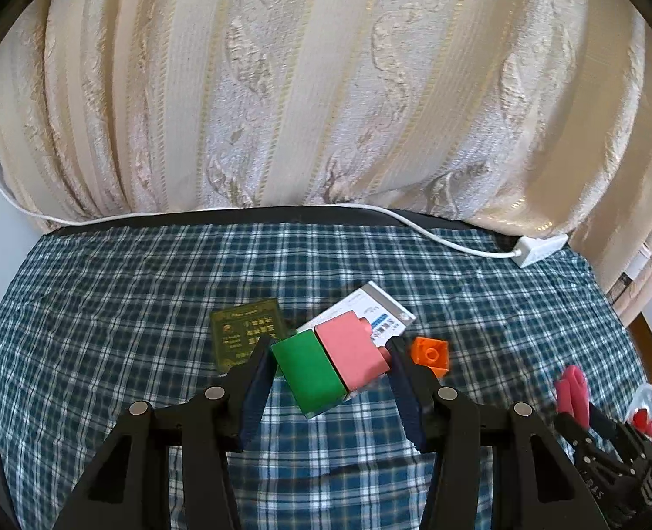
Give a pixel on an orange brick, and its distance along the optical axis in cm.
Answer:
(431, 355), 22.4 cm

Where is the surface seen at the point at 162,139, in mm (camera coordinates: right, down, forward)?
(-221, -171, 285)

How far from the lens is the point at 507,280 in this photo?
0.327 meters

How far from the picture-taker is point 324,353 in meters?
0.102

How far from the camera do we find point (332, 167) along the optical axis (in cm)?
35.0

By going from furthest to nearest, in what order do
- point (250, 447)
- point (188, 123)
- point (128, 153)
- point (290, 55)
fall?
point (128, 153)
point (188, 123)
point (290, 55)
point (250, 447)

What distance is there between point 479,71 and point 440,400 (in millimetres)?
330

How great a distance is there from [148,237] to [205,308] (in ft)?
0.595

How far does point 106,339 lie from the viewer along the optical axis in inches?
8.47

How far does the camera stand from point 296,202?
1.314ft

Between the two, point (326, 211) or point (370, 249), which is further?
point (326, 211)

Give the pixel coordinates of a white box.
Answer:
(373, 314)

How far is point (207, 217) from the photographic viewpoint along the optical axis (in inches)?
14.96

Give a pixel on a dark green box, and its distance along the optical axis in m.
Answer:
[248,331], 0.214 m

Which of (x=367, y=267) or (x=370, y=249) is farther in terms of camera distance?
(x=370, y=249)

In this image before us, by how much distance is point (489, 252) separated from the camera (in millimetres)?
372

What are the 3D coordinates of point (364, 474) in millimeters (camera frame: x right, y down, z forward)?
(29, 159, 157)

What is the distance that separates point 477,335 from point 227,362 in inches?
10.09

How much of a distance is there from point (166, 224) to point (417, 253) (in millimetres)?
379

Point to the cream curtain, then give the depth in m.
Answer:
(312, 94), 0.282 m

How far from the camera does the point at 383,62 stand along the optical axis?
0.248 m
